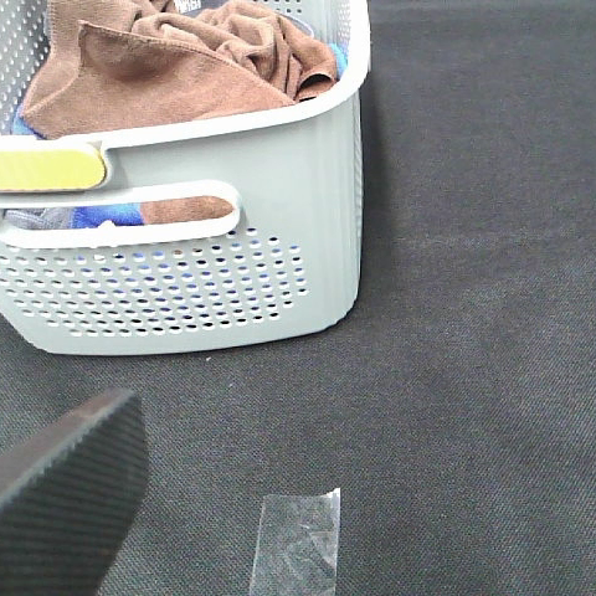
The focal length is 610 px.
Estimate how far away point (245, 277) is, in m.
0.352
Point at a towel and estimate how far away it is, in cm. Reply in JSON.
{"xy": [191, 56], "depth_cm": 45.5}
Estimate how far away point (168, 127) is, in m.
0.264
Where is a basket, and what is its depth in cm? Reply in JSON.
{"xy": [242, 160], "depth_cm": 28.3}
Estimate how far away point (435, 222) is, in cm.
49.6
